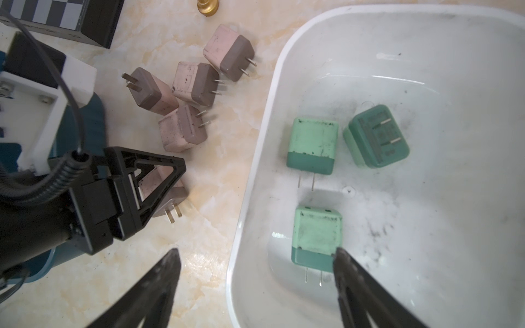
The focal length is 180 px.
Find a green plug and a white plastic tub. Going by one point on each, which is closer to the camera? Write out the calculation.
Green plug: at (376, 142), depth ≈ 13.8 cm
White plastic tub: at (432, 212), depth ≈ 16.2 cm
Compare the depths: 13.8 < 16.2
Answer: green plug
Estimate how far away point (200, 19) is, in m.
0.251
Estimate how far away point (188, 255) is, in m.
0.223
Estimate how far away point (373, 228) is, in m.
0.173
